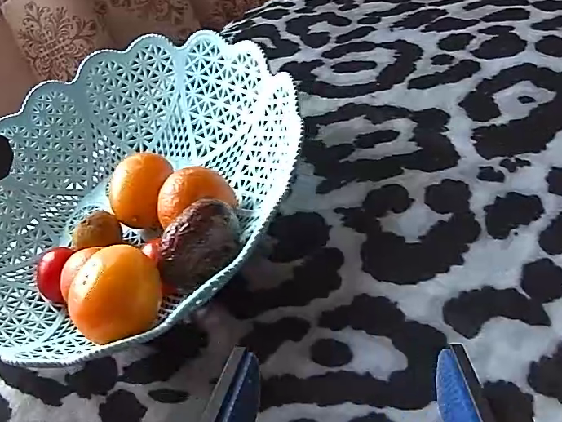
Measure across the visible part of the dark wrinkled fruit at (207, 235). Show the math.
Physical size ~ 3.9 cm
Edges: (161, 272), (235, 214)
Size in pixels = sqrt((235 - 161)**2 + (272 - 214)**2) = 94 px
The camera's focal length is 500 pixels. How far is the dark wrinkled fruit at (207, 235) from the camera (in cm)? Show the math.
Distance from the camera = focal length * physical size / size in pixels = 500 * 3.9 / 94 = 20.7 cm
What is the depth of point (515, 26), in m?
0.304
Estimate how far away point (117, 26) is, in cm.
63.0
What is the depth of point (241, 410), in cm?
9.8
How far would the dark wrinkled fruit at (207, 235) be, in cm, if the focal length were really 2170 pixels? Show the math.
Distance from the camera = focal length * physical size / size in pixels = 2170 * 3.9 / 94 = 90.0 cm
